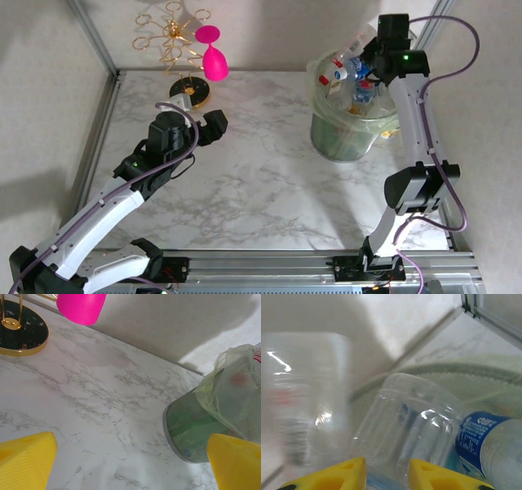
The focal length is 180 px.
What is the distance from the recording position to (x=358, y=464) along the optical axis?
0.08m

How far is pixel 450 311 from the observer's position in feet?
1.61

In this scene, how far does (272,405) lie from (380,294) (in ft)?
1.07

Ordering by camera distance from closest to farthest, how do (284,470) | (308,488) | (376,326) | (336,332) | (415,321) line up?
(308,488) → (336,332) → (376,326) → (415,321) → (284,470)

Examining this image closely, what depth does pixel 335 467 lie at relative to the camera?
0.08 m

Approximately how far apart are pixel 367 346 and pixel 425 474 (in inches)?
15.06

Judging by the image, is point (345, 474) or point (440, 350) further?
point (440, 350)

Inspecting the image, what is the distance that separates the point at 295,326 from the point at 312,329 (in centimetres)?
2.9

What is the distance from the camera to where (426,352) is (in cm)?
47.7

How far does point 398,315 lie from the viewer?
0.41m

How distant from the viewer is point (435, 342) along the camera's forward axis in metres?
0.47

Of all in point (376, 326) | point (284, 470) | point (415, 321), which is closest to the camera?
point (376, 326)

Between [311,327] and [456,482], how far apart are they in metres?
0.34

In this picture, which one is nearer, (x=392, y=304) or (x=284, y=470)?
(x=392, y=304)

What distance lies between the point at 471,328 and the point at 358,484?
1.536 feet

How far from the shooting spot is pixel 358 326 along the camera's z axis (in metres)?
0.37

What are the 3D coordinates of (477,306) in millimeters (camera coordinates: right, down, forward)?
(222, -222, 478)

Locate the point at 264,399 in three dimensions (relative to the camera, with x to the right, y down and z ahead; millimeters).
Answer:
(-266, 16, 366)

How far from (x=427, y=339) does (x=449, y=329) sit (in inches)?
2.33

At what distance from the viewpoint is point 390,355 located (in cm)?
48.5

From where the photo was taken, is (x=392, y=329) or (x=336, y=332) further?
(x=392, y=329)

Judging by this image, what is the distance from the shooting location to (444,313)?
0.49 meters

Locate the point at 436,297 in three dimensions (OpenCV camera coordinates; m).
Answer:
(0.106, -0.223, 0.433)
